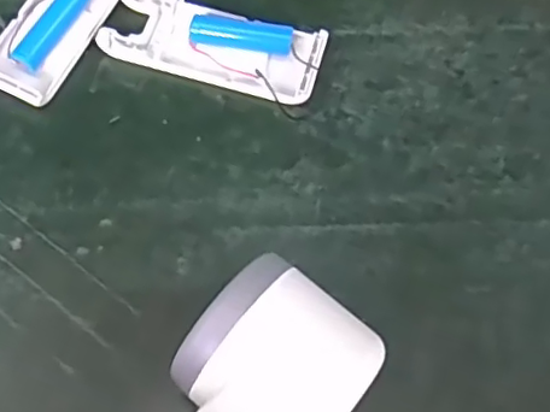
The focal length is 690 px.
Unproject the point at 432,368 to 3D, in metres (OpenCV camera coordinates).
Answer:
(0.061, 0.063, 0.285)

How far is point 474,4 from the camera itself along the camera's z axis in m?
0.354

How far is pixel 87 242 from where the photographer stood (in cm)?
29.2

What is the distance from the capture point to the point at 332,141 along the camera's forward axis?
0.321m

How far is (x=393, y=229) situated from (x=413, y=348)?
5.1cm

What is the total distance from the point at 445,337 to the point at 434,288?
0.020 meters

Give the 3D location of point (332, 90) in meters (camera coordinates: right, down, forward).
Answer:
(0.027, -0.055, 0.331)

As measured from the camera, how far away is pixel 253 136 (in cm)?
31.9

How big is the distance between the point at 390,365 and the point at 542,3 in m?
0.202

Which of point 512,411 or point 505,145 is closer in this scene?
point 512,411

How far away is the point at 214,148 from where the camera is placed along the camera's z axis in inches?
12.42

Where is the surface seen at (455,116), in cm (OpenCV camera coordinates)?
(8.3, -4.2, 33.0)

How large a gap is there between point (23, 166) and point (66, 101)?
0.038 meters

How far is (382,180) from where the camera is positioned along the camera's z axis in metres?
0.316

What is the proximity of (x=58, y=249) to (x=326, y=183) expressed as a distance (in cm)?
12.2

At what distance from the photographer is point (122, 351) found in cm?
27.4

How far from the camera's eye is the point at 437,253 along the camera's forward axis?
0.303 m

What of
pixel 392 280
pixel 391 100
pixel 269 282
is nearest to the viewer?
pixel 269 282

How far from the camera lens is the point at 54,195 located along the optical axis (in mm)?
298

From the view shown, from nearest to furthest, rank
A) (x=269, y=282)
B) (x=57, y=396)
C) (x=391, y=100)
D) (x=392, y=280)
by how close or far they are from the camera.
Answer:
(x=269, y=282) → (x=57, y=396) → (x=392, y=280) → (x=391, y=100)

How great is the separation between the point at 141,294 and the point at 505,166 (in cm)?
17.1

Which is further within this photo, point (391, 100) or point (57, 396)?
point (391, 100)

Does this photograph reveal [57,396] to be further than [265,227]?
No
